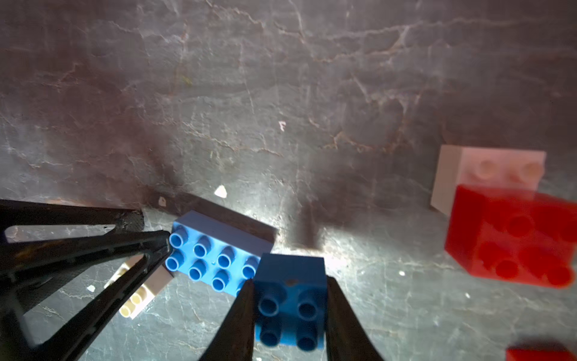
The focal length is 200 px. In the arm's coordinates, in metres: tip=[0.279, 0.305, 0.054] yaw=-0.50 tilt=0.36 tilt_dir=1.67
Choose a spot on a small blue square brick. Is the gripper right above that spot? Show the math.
Small blue square brick: pixel (290, 309)
Going straight down, the gripper lands at: (286, 292)
Offset right in the picture ≈ 0.003 m
Offset up in the picture ≈ -0.002 m
Picture right, in the arm's axes = (cos(yaw), sin(yaw)) = (cos(-0.50), sin(-0.50)) = (0.878, -0.479)
Picture up, in the arm's axes = (-sin(yaw), cos(yaw)) = (0.479, 0.878)
Move = offset right × picture right + offset up × picture up = 0.003 × (0.878, -0.479) + (-0.002) × (0.479, 0.878) = (0.002, -0.003) m
Target = tip + move = (0.279, 0.305) + (0.002, -0.003) = (0.281, 0.302) m
Distance to move = √(0.002² + (-0.003)²) = 0.004 m
Lined up (within 0.02 m)? 0.004 < 0.02, so yes
